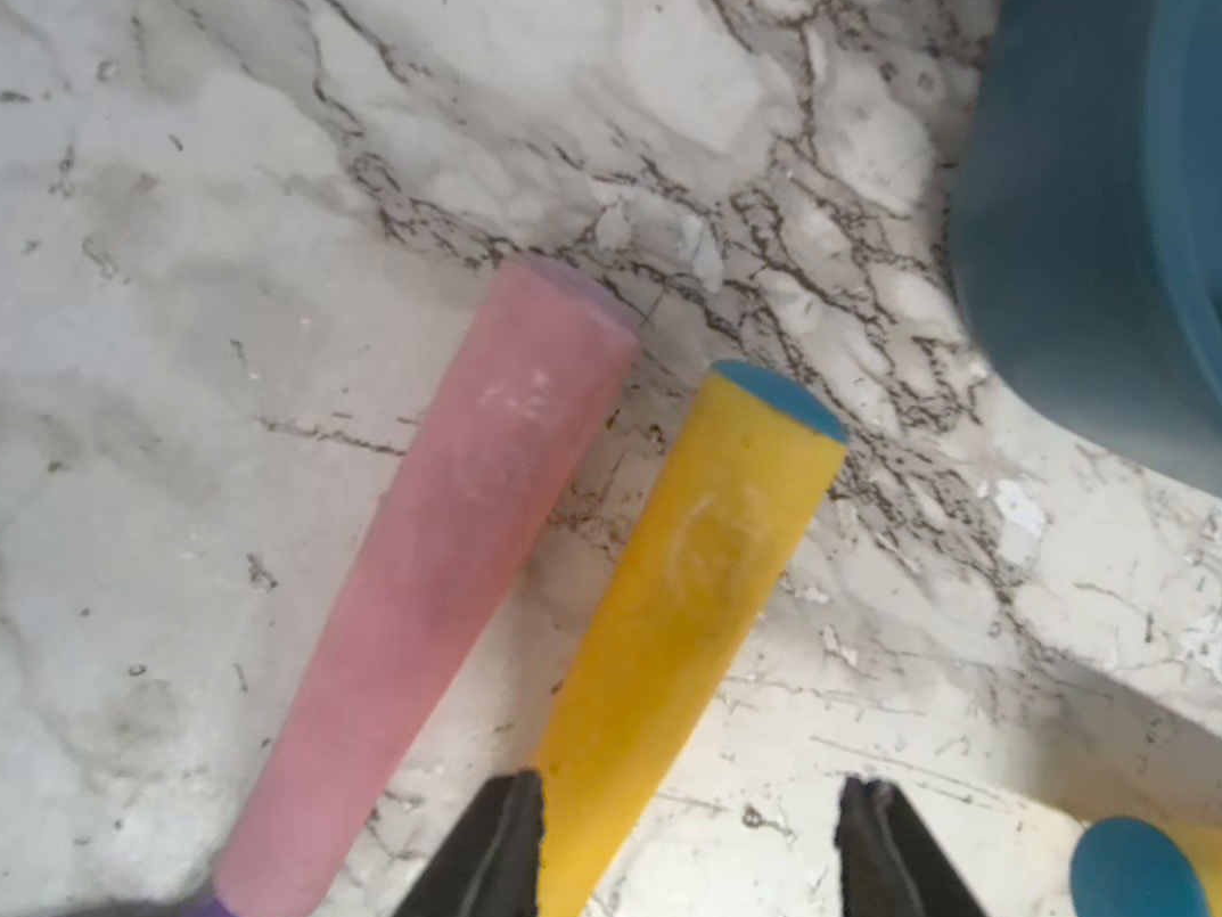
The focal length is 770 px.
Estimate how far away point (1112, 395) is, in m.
0.13
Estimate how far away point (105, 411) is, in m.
0.12
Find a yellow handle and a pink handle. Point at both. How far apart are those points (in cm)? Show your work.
Yellow handle: at (756, 457), depth ≈ 11.0 cm
Pink handle: at (467, 523), depth ≈ 11.2 cm
Difference across the image ≈ 4.3 cm
Depth difference = 11.2 - 11.0 = 0.2 cm
Distance = sqrt(difference across the image^2 + depth difference^2) = sqrt(4.3^2 + 0.2^2) = 4.3 cm
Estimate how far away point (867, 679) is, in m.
0.16
